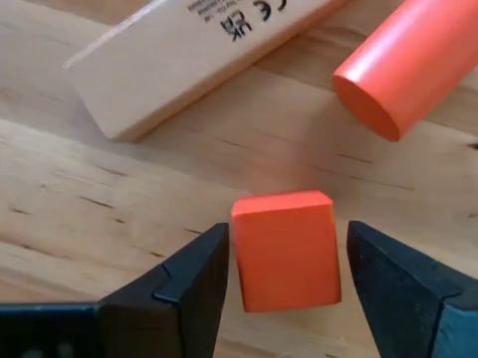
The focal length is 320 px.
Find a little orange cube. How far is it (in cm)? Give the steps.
Location: (285, 250)
Opposite edges: (236, 257), (336, 246)
Apparent size = sqrt((336 - 236)**2 + (257 - 246)**2) = 101 px
True size ~ 2.9 cm
Depth = focal length * true size / apparent size = 320 * 2.9 / 101 = 9.2 cm
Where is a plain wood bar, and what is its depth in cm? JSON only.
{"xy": [197, 52], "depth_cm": 10.2}
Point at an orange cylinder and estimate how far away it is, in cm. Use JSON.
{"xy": [431, 56], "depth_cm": 9.2}
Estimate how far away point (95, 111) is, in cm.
10.4
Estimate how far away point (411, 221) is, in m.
0.12
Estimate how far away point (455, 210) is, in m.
0.12
